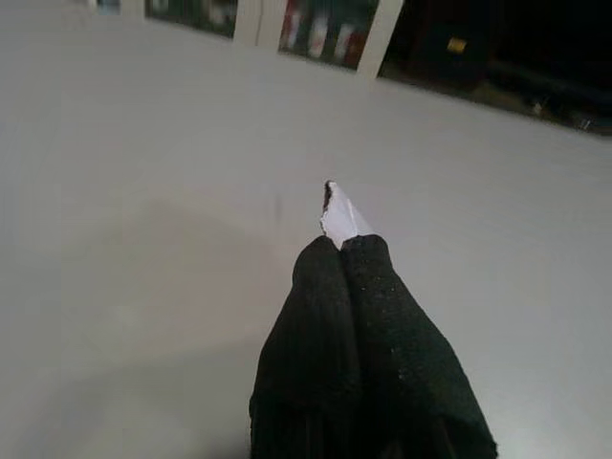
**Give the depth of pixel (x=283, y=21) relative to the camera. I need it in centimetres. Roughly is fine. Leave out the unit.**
98

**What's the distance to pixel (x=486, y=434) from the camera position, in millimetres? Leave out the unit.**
58

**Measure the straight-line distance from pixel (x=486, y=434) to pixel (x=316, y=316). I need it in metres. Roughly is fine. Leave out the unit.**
0.03

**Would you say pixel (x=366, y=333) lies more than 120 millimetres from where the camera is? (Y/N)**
N

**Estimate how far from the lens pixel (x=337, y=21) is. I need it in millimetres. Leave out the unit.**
999

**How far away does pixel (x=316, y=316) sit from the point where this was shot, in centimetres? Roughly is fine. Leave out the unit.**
6

